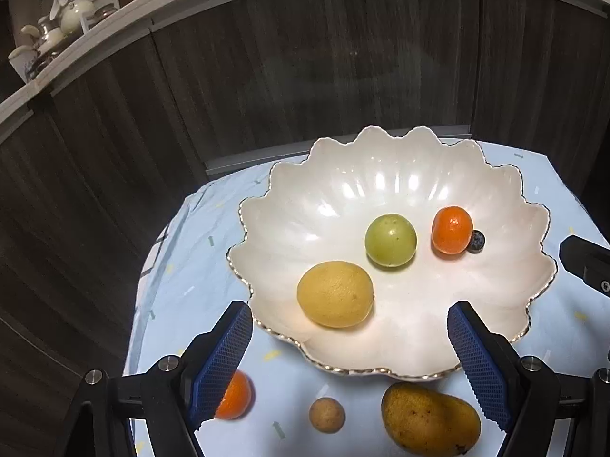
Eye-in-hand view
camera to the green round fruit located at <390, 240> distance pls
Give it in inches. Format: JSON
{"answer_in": 9.9}
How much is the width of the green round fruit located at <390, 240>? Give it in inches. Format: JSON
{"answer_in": 1.9}
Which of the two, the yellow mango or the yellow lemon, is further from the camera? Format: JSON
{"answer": "yellow lemon"}
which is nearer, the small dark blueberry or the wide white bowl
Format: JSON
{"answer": "small dark blueberry"}
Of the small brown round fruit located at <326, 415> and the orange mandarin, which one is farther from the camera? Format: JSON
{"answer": "orange mandarin"}
